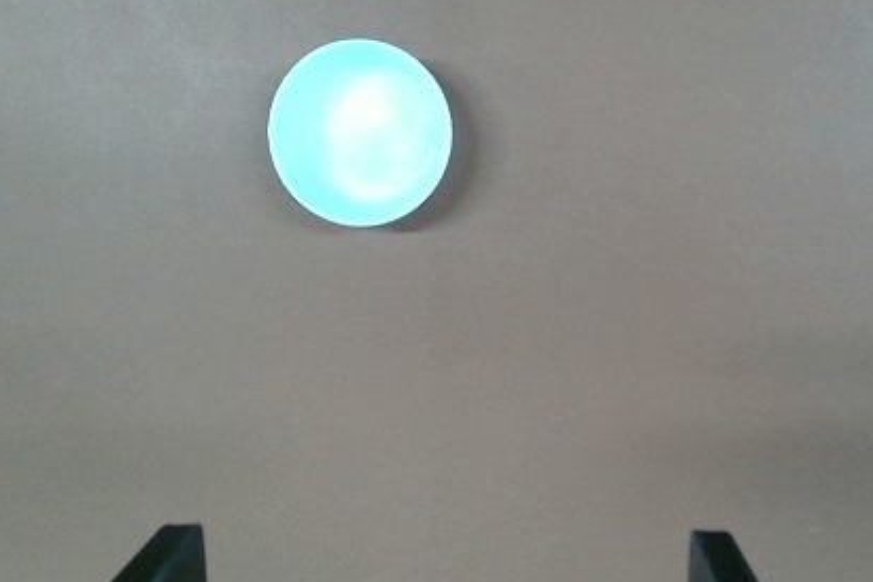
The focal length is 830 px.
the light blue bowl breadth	12.1 cm
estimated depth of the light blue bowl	56.2 cm
